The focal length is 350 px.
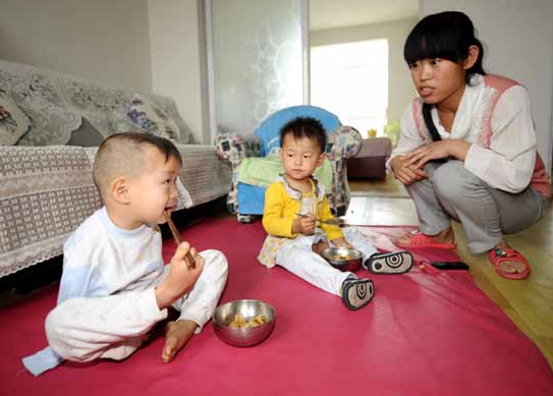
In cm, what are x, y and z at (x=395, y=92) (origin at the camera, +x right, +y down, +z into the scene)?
(217, -193, 637)

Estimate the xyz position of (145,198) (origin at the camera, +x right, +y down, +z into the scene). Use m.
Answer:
(-0.28, 0.00, 0.75)

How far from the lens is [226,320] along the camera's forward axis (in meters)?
0.91

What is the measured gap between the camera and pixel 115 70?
282 cm

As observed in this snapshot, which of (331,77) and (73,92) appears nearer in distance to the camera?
(73,92)

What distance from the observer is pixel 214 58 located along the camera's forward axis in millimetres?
3390

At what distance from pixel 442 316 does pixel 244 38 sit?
304 cm

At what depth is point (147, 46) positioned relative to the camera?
327cm

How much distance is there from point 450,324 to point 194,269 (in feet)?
2.31

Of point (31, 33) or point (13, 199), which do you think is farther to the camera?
point (31, 33)

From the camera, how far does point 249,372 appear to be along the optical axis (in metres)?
0.76

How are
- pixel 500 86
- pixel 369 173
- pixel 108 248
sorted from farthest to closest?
pixel 369 173 > pixel 500 86 > pixel 108 248

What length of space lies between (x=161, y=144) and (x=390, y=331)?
2.40 ft

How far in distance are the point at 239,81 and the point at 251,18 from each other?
0.57 metres

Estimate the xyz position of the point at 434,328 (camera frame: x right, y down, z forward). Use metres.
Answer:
(0.41, 0.34, 0.93)

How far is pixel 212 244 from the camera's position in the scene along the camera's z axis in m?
1.77

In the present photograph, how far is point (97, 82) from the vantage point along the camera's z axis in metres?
2.25

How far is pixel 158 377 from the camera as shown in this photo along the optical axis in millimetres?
748

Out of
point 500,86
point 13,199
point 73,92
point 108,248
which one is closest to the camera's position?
point 108,248

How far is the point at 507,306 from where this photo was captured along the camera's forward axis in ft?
3.47

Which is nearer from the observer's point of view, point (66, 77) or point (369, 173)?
point (66, 77)

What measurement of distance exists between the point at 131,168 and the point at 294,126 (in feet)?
2.49

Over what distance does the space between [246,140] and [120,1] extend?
1.75 m
